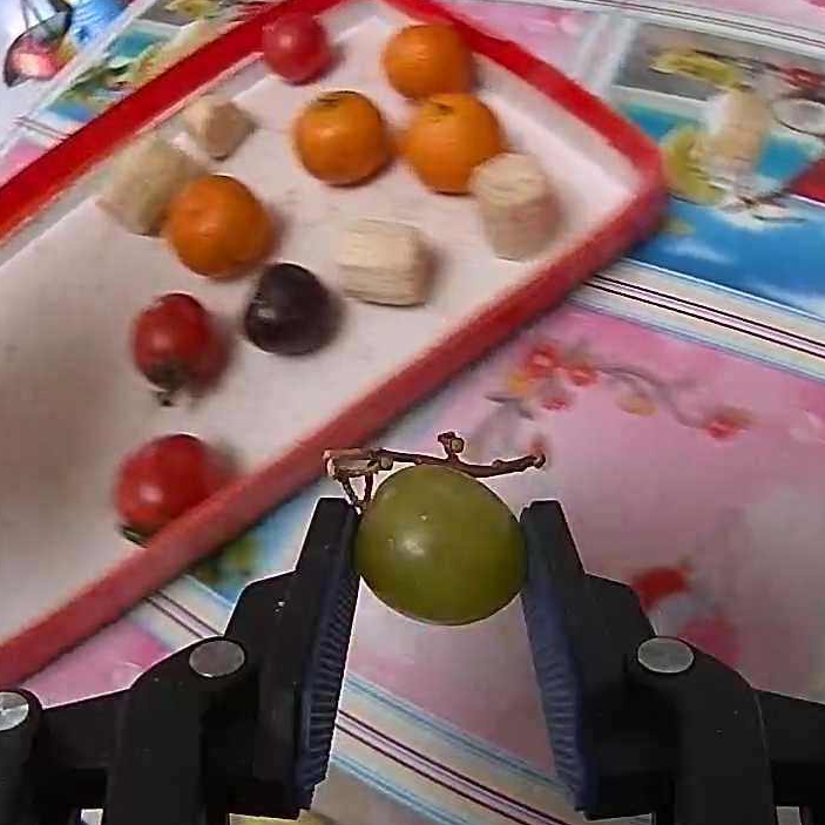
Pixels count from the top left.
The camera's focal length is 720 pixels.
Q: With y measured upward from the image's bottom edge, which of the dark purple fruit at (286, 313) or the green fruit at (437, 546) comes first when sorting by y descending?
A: the dark purple fruit
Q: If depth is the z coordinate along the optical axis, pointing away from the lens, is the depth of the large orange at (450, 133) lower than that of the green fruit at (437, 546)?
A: no
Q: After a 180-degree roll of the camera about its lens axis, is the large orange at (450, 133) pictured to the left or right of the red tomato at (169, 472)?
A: left
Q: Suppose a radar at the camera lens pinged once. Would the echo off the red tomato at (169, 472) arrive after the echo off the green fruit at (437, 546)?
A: yes
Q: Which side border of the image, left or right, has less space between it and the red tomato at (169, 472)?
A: left
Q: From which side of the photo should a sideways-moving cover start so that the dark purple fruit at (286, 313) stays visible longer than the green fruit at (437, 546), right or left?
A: right
